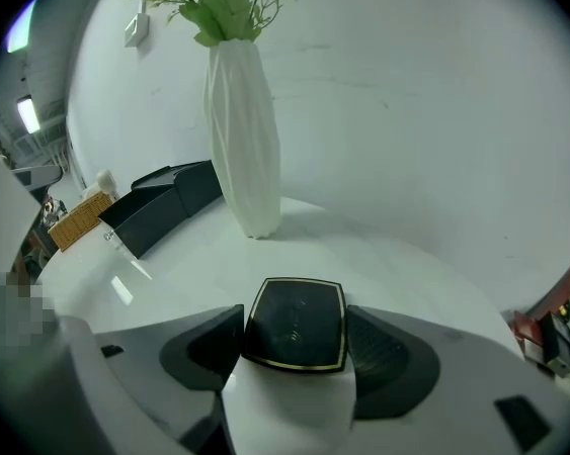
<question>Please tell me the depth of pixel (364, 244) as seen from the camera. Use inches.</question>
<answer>Roughly 7.0 in</answer>
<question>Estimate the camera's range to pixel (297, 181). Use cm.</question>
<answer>Roughly 31.3 cm</answer>
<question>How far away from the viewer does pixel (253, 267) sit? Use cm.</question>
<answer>Roughly 16.4 cm</answer>
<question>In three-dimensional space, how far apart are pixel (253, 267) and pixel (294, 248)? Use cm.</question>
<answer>Roughly 5.3 cm</answer>
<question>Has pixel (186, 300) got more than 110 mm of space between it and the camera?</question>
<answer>Yep</answer>
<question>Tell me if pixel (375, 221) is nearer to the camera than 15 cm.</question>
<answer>Nope</answer>
